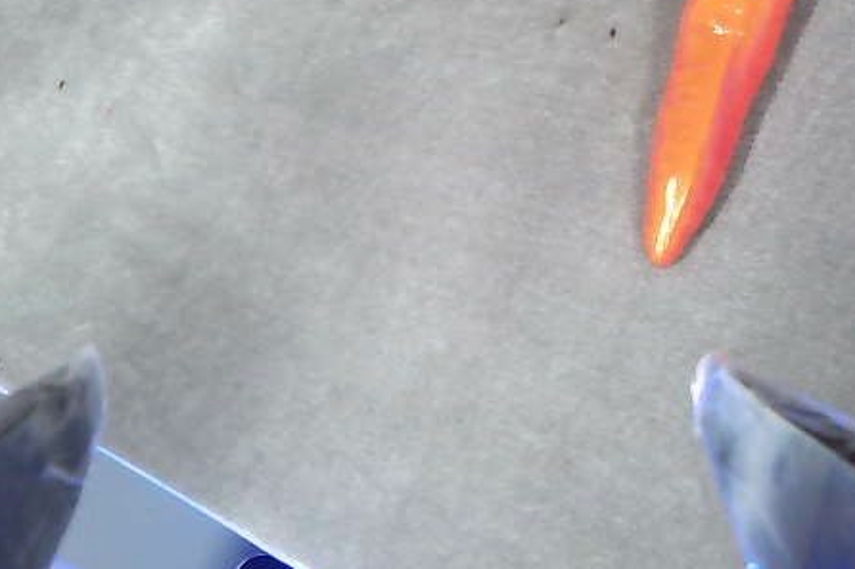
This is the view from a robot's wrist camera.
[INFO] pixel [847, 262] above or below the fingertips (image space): Above.
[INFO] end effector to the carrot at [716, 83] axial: 20.1 cm.
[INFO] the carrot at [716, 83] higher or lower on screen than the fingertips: Higher.
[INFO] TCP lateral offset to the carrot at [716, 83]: Right 11.5 cm.
